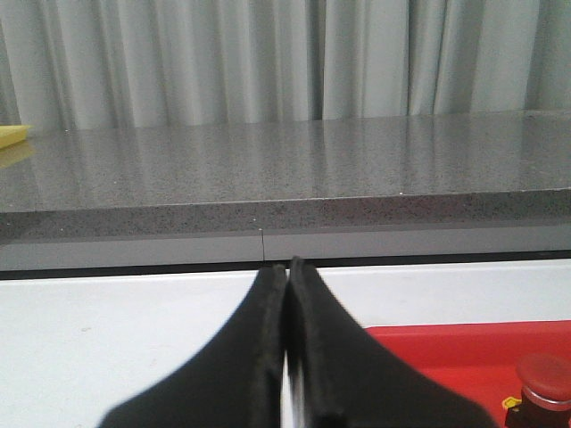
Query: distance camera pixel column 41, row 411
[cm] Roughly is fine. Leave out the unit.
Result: 37
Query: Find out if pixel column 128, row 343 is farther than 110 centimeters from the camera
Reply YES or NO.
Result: NO
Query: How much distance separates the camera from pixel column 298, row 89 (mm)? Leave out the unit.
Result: 1133
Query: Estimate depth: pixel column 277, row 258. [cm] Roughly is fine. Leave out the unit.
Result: 59
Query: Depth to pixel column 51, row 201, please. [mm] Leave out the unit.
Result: 595
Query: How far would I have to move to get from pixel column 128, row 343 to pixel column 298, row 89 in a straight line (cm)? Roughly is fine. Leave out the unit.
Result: 83
